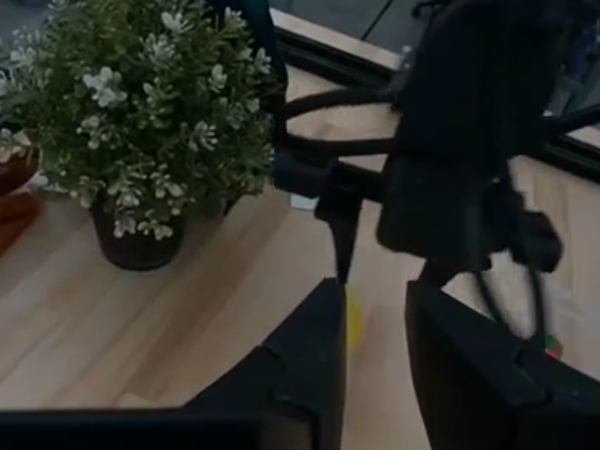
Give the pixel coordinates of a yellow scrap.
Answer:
(352, 323)

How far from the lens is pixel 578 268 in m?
0.574

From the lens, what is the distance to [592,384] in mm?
63

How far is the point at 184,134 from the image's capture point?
320mm

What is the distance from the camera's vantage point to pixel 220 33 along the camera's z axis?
0.327 meters

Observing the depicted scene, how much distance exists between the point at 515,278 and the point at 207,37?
15.20 inches

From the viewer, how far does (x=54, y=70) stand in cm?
31.4

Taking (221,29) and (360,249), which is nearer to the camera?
(221,29)

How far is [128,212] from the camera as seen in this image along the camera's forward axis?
0.313 metres

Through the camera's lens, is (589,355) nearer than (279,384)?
No

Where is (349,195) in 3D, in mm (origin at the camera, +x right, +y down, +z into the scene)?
(32, -19, 335)

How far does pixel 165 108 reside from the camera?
1.015ft

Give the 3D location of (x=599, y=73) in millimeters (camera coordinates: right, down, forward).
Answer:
(1944, -985, 3252)

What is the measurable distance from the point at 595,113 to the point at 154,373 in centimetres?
65.8

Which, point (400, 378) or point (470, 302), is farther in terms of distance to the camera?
point (470, 302)

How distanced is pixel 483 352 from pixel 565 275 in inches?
21.89

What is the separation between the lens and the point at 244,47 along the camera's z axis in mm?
337

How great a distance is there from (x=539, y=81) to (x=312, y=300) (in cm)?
17.5
